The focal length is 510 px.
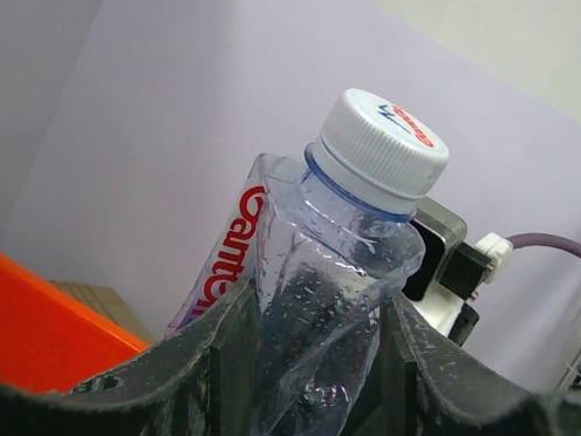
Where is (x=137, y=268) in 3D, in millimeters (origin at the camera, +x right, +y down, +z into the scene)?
(-276, 94, 957)

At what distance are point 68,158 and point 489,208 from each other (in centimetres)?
76.1

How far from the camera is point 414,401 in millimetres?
64

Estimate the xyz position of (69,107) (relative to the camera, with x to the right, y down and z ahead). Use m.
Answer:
(-0.390, -0.197, 0.949)

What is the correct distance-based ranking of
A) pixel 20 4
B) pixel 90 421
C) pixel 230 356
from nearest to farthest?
1. pixel 90 421
2. pixel 230 356
3. pixel 20 4

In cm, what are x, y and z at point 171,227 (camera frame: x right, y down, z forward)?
(-21.1, 1.9, 93.9)

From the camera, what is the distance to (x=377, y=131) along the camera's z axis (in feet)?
0.372

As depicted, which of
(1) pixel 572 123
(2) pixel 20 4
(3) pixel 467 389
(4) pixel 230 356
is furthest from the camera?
(1) pixel 572 123

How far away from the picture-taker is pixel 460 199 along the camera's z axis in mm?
870

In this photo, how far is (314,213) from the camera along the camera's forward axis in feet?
0.398

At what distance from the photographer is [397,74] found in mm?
867

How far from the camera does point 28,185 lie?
3.219 feet

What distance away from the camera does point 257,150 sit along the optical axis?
90.2 centimetres

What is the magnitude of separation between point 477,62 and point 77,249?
0.801 meters

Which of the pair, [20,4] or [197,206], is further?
[197,206]

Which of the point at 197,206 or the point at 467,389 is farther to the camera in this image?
the point at 197,206

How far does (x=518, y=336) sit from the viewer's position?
2.873ft

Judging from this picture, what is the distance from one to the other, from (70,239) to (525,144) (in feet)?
2.759

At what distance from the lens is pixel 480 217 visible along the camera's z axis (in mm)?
870

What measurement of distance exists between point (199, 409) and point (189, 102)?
2.895ft

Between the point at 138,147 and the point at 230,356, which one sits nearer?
the point at 230,356

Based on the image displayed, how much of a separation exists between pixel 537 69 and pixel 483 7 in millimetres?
146

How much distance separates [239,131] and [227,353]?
0.835 metres
